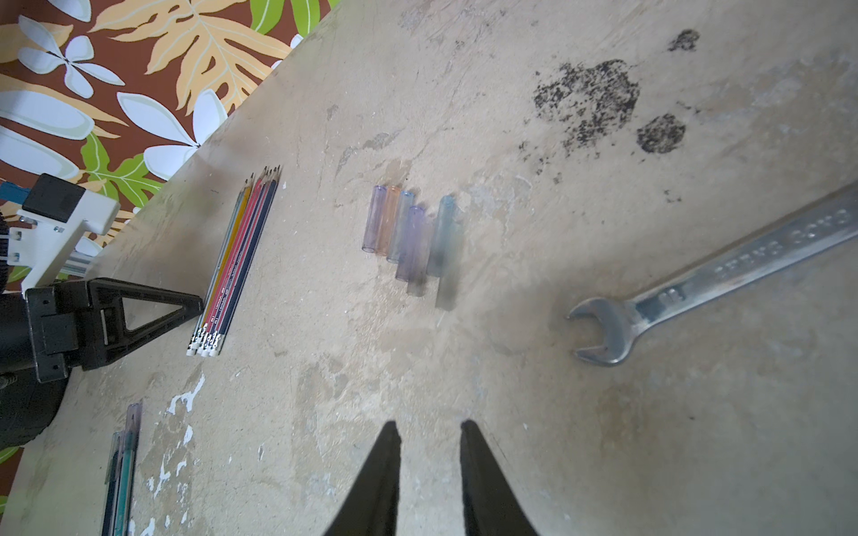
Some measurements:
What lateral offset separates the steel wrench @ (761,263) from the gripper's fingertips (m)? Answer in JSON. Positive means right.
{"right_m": 0.119}
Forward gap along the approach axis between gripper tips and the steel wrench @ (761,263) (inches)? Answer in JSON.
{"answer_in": 1.4}
